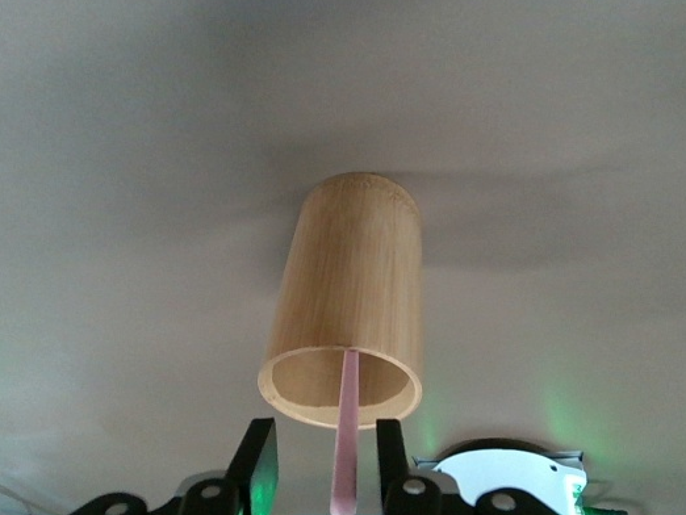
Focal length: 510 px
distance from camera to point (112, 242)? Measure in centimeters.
38.6 centimeters
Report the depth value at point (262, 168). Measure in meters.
0.320 meters
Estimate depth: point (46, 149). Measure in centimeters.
32.9 centimeters
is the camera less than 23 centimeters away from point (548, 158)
no
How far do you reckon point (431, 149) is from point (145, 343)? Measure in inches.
13.2 inches
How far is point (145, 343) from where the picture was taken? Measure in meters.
0.483 meters
